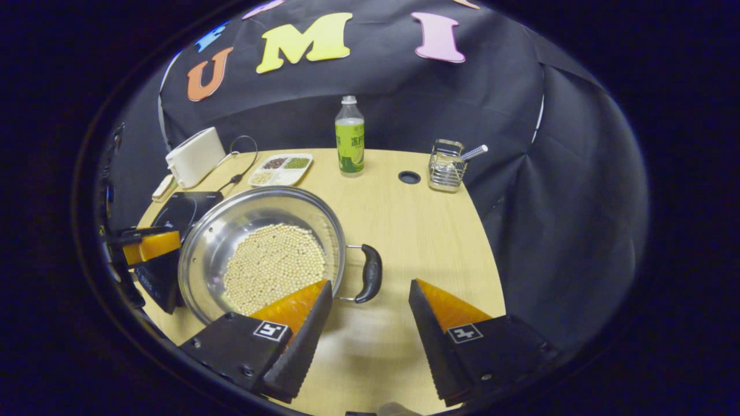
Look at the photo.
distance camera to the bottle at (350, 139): 35.8 centimetres
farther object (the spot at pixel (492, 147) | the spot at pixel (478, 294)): The spot at pixel (492, 147)
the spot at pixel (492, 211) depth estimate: 79.0 centimetres
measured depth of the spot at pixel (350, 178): 43.7 centimetres
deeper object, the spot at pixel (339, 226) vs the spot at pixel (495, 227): The spot at pixel (495, 227)
